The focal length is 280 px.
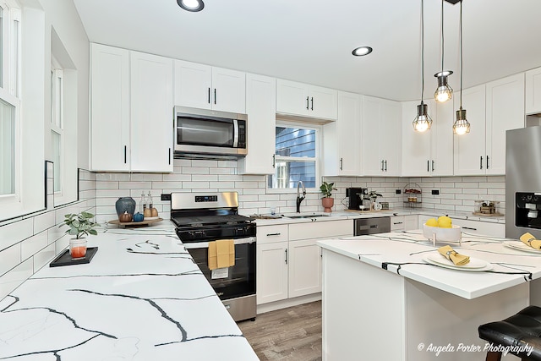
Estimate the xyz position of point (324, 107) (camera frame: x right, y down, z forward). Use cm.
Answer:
(65, -88, 343)

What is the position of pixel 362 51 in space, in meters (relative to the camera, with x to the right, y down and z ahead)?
(0.79, -1.12, 2.46)

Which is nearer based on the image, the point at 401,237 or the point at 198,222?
the point at 401,237

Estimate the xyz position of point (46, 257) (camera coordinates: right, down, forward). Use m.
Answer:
(-1.03, 0.35, 1.30)

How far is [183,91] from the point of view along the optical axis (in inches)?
105

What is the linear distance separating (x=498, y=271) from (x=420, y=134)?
3.07m

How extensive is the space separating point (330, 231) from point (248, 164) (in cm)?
118

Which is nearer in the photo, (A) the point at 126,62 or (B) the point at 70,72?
(B) the point at 70,72

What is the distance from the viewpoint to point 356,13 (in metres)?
1.92

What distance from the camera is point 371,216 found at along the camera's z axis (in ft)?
11.4

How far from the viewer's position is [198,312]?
80 cm

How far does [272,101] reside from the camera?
310cm

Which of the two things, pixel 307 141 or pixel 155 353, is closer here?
pixel 155 353

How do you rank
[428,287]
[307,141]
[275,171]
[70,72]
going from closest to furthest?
[428,287], [70,72], [275,171], [307,141]

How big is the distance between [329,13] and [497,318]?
215cm

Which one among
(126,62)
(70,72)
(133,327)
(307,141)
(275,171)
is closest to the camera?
(133,327)

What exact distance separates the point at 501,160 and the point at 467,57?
1.29m

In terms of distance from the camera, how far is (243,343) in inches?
25.4

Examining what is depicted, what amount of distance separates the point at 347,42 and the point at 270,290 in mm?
2381

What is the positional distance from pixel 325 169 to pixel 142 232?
242cm

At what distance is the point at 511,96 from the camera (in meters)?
3.02

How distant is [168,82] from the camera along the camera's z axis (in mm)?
2619

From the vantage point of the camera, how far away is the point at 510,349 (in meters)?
1.16
